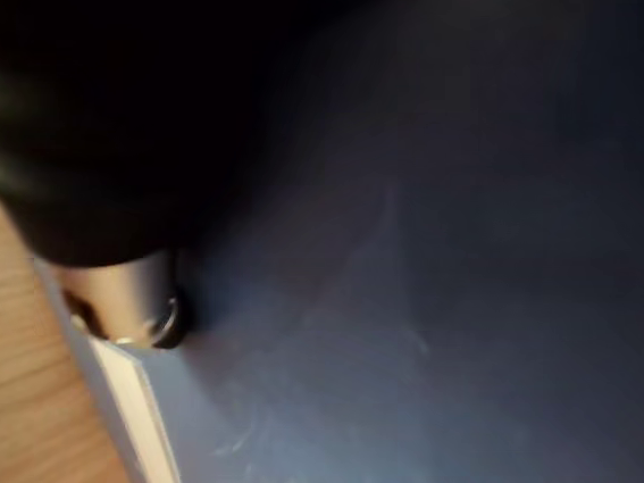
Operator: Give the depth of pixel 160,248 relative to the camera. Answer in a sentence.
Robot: Along the camera's viewing axis, pixel 160,248 is 3.7 in out.
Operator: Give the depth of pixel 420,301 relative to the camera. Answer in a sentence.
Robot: Along the camera's viewing axis, pixel 420,301 is 3.0 in out.
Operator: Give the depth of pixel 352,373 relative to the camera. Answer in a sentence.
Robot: Along the camera's viewing axis, pixel 352,373 is 3.6 in out.
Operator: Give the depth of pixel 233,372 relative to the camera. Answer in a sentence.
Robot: Along the camera's viewing axis, pixel 233,372 is 4.9 in out.
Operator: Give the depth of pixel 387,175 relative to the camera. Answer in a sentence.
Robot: Along the camera's viewing axis, pixel 387,175 is 2.9 in out.
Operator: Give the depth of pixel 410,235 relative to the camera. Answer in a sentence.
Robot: Along the camera's viewing axis, pixel 410,235 is 2.9 in out.
